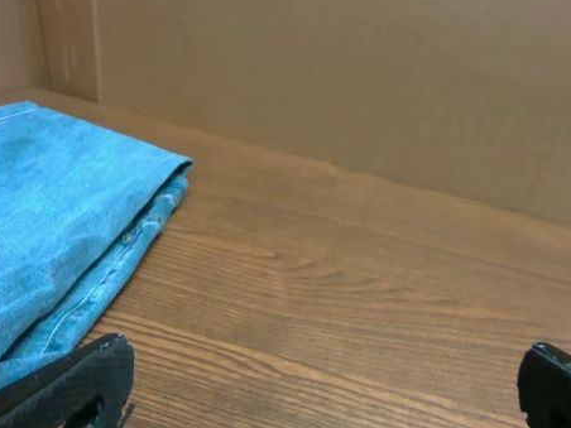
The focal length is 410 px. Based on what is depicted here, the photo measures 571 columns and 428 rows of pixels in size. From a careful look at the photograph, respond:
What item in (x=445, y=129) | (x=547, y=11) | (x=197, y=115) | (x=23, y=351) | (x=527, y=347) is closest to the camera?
(x=23, y=351)

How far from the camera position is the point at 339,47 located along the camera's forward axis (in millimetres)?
542

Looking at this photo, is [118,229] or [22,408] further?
[118,229]

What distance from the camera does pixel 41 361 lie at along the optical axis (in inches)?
10.21

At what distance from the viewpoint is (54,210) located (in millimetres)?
356

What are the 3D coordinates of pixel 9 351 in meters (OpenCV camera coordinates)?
(-0.162, 0.082, 0.260)

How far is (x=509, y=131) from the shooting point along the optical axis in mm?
537

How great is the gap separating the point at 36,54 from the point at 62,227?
0.474m

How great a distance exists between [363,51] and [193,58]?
0.792 feet

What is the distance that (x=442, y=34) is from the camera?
19.78 inches

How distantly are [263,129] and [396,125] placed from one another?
197mm

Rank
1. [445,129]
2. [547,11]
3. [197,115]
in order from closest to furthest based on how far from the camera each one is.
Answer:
[547,11]
[445,129]
[197,115]

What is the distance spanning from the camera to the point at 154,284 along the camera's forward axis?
1.141 ft

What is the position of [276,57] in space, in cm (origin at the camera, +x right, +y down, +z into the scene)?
(-1.1, -21.6, 57.0)

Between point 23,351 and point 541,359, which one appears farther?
point 23,351

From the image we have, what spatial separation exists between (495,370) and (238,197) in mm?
321

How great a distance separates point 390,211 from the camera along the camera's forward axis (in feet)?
1.712

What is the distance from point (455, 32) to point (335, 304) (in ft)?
1.251

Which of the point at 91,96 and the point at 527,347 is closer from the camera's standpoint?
the point at 527,347

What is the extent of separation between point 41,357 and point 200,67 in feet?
1.493

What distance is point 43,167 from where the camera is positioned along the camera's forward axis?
410 millimetres

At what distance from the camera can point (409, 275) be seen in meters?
0.408

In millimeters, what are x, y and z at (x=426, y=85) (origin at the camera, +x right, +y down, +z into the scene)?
(191, -174, 537)
